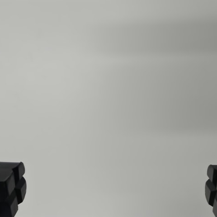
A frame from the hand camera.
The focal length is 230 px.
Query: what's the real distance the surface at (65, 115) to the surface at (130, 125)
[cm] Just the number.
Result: 13
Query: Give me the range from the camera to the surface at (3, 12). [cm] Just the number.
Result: 42
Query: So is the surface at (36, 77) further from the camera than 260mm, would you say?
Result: yes
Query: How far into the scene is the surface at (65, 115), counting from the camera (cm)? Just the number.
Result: 46
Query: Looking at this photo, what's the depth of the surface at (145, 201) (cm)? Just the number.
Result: 50
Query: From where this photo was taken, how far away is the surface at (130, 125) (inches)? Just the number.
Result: 18
